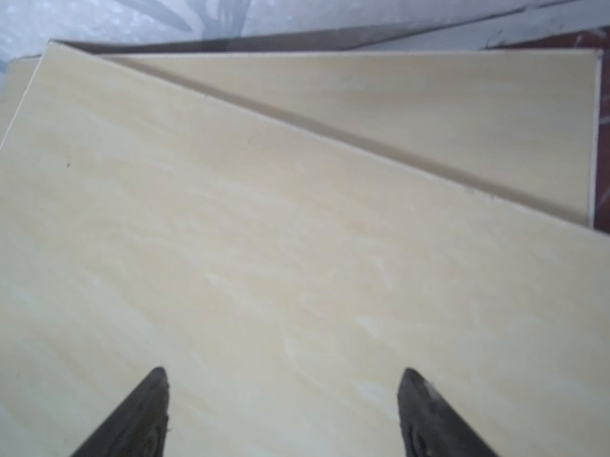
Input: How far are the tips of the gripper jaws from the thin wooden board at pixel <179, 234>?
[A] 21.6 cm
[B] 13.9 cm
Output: B
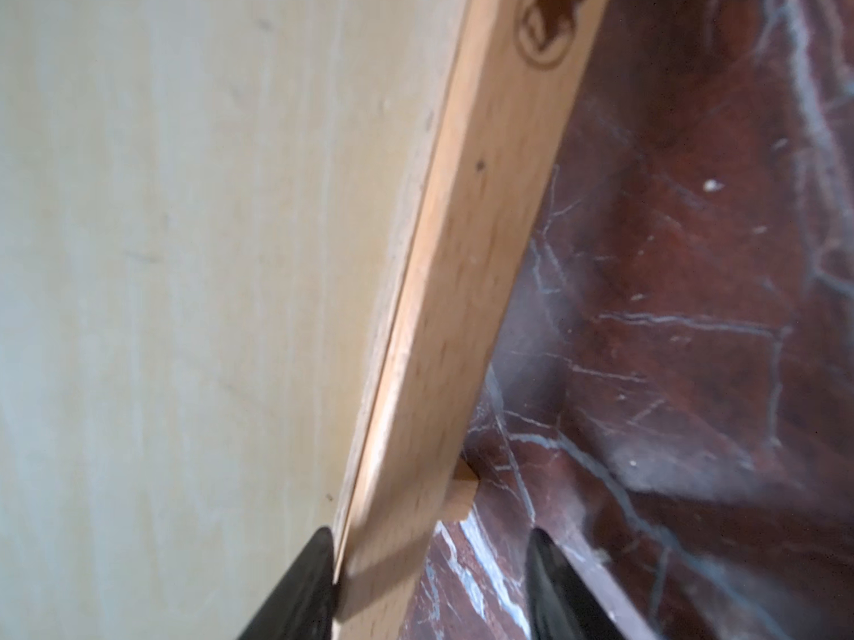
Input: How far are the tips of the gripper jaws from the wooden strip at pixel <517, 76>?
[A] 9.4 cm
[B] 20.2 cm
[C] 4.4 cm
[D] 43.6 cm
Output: A
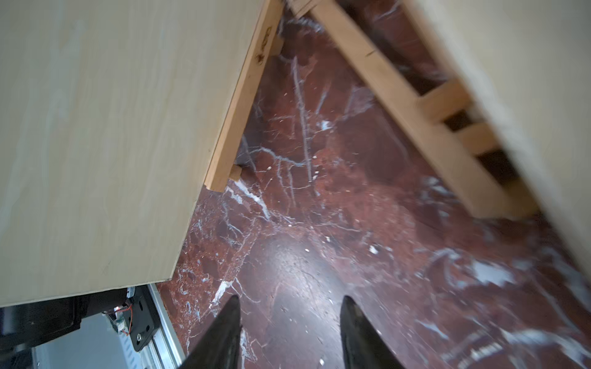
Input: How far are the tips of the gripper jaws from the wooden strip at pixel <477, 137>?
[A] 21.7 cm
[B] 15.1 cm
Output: B
